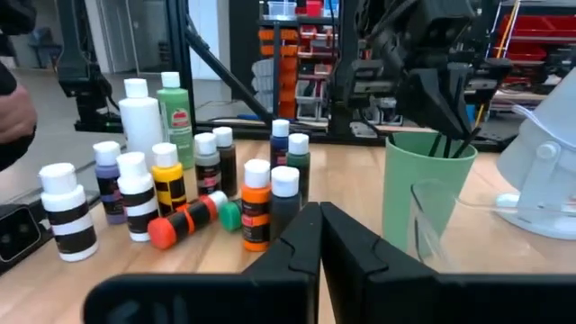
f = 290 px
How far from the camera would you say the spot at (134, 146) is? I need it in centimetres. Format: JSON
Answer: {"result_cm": 40.2}
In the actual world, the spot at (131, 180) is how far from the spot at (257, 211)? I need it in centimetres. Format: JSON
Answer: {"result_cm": 13.6}
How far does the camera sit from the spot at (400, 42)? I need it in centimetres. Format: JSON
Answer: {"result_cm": 32.5}
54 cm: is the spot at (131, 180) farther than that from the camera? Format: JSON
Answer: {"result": false}
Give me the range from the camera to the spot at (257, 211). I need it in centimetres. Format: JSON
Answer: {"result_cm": 29.9}
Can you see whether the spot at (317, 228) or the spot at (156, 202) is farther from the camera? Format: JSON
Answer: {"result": "spot at (156, 202)"}
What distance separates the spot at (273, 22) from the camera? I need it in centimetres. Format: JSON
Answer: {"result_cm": 238.4}
